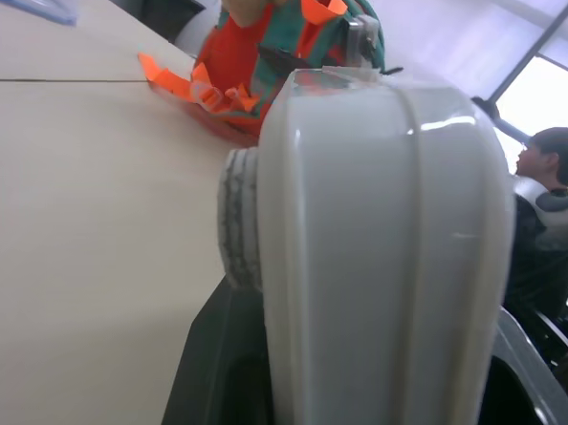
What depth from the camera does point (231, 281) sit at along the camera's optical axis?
2.50 inches

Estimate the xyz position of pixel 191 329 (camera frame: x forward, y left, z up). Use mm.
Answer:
(67, 16, -21)

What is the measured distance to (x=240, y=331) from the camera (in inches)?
2.52

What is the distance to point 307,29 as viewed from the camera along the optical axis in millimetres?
395

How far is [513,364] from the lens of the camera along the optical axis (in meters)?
0.07

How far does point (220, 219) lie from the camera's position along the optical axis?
63 millimetres

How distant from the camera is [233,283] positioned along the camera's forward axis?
64 mm

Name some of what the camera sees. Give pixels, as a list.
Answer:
- person [554,164]

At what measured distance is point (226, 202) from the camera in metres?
0.06

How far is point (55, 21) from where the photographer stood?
0.45m
